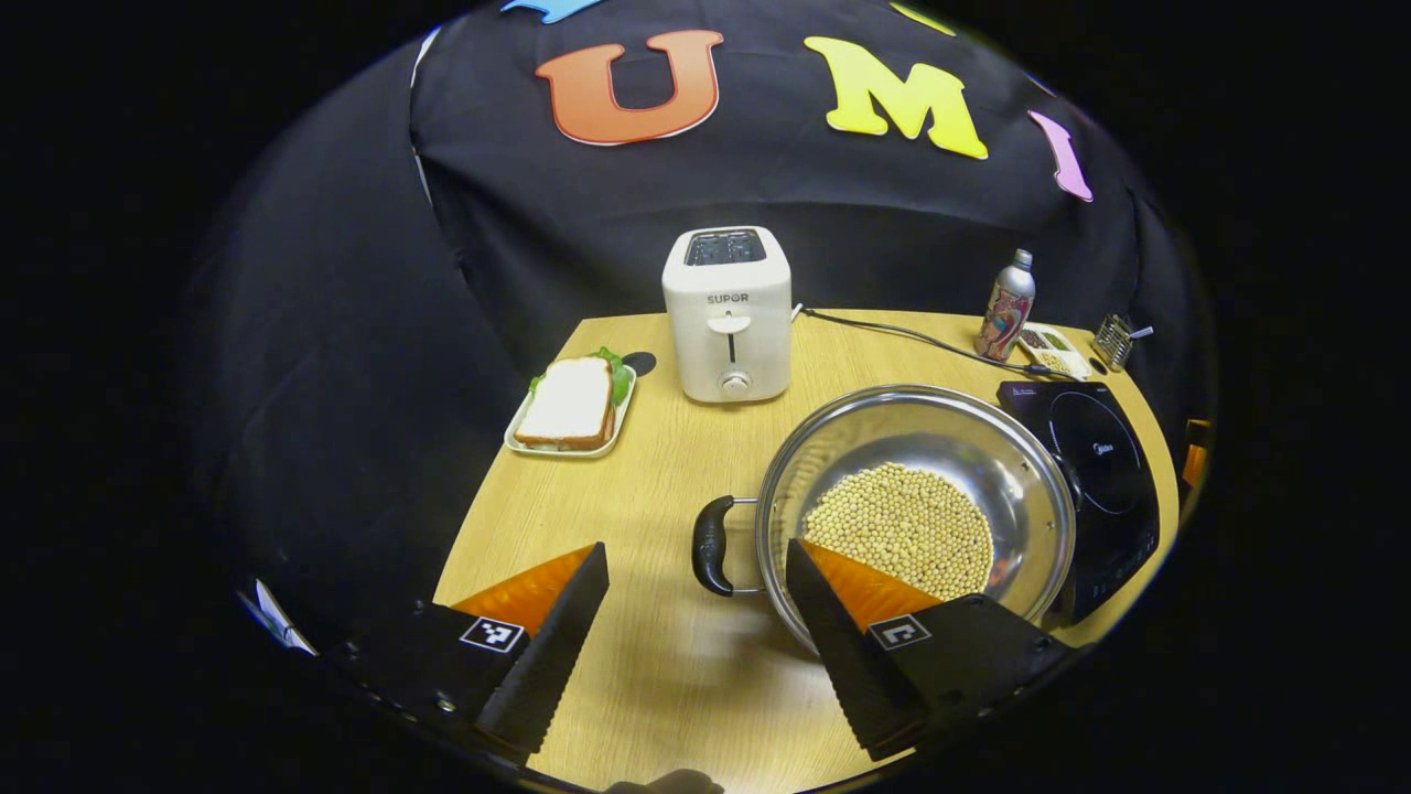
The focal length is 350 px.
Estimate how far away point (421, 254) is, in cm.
41.4
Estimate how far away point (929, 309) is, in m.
0.559
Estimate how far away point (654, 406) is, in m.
0.391
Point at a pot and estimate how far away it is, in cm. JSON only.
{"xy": [928, 428], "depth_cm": 26.7}
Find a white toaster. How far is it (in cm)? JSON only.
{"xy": [728, 266], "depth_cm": 30.6}
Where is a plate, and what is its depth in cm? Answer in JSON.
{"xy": [512, 442], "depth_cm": 34.7}
